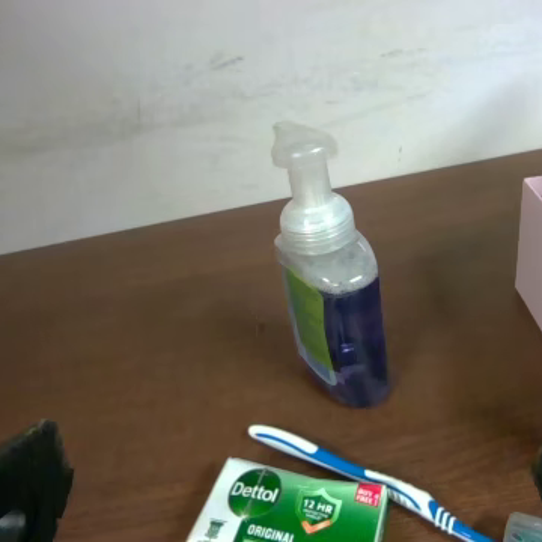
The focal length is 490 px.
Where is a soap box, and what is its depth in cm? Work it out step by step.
Location: (270, 505)
Endpoints: (208, 499), (387, 499)
Apparent size = 387 - 208 = 179 px
Real size ~ 8.8 cm
Distance = focal length * real size / apparent size = 490 * 8.8 / 179 = 24.1 cm
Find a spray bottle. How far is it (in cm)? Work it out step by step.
Location: (330, 270)
Endpoints: (284, 273), (372, 254)
Apparent size = sqrt((372 - 284)**2 + (273 - 254)**2) = 90 px
Real size ~ 5.0 cm
Distance = focal length * real size / apparent size = 490 * 5.0 / 90 = 27.2 cm
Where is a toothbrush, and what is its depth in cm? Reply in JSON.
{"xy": [273, 437], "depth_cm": 29.6}
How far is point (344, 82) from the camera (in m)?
0.560
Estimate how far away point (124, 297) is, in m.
0.492
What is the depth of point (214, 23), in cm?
51.9
